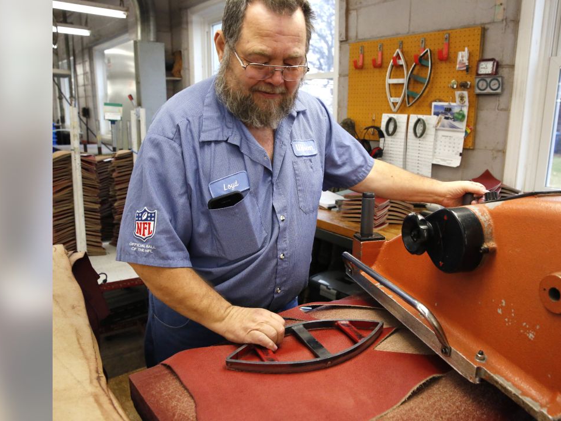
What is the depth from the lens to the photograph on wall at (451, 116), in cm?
266.8
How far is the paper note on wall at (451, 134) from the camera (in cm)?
269.5
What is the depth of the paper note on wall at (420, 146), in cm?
286.3
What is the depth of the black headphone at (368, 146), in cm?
309.0
